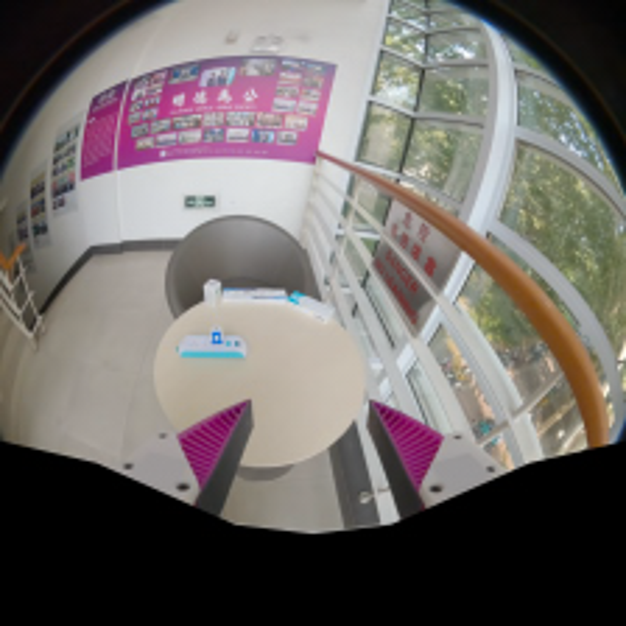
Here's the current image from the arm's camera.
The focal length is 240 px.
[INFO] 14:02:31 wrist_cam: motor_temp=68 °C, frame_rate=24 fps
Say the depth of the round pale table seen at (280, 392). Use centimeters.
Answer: 58.3 cm, roughly.
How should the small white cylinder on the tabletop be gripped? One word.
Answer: Gently
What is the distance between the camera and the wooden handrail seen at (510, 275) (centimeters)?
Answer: Estimated at 32.3 cm.
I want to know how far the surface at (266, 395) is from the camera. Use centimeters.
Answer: I'd say 56.8 cm.
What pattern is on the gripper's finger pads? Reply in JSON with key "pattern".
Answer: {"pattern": "ridges"}
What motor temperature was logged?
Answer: 68 °C
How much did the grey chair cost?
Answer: Can't tell from the photo.
